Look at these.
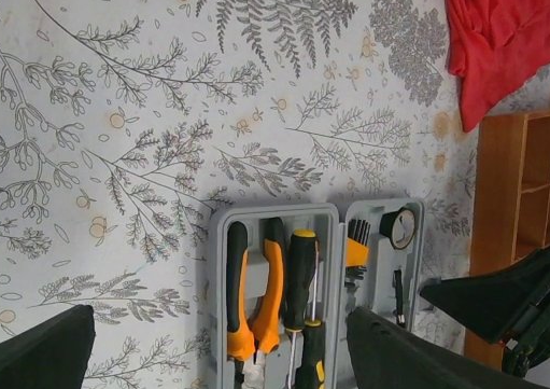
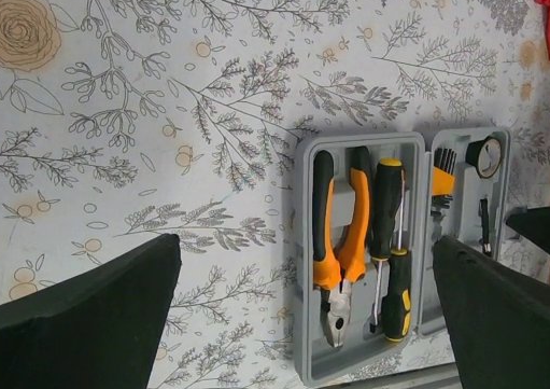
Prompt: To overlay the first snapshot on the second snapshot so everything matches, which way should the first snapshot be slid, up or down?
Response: up

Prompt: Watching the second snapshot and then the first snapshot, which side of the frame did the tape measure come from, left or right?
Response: right

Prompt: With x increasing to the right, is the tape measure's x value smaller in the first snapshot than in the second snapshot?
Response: yes

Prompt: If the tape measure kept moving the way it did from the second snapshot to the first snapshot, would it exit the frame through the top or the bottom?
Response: the bottom

